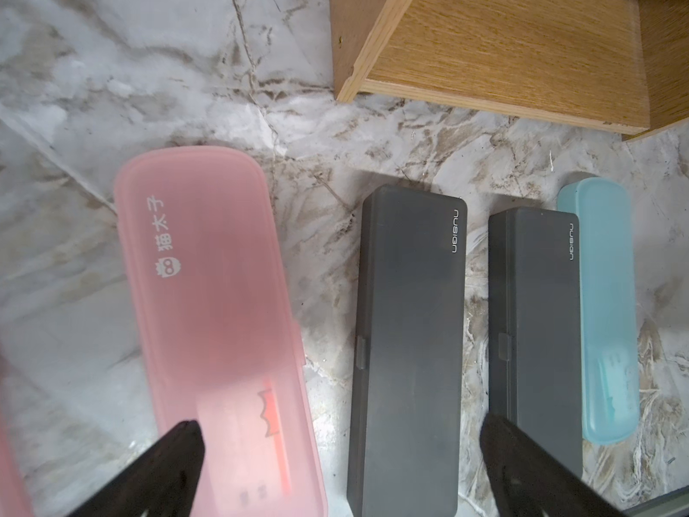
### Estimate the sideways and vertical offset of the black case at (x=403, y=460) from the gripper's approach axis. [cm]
The gripper should go 3.7 centimetres to the right and 8.7 centimetres down.

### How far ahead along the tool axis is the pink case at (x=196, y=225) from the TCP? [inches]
It's 3.1 inches.

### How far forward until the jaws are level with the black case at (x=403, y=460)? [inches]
Something like 1.8 inches.

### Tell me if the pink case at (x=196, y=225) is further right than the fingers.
nope

